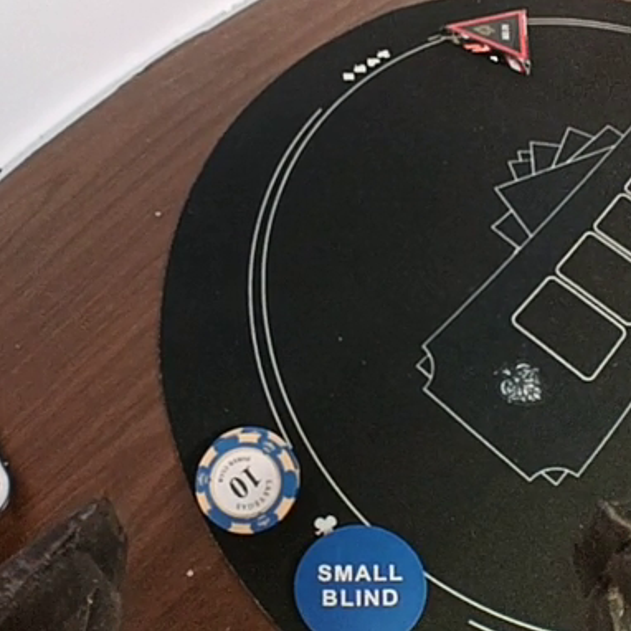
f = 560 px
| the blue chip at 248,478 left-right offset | 0.04 metres to the left |
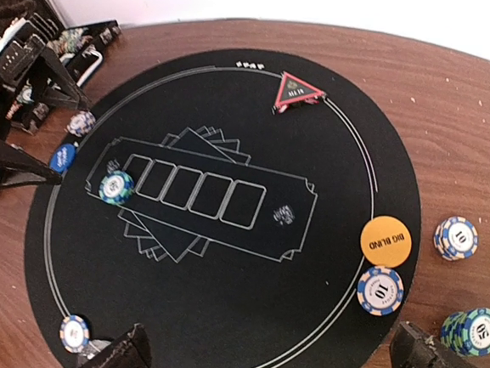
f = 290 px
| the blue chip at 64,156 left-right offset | 0.29 metres to the left |
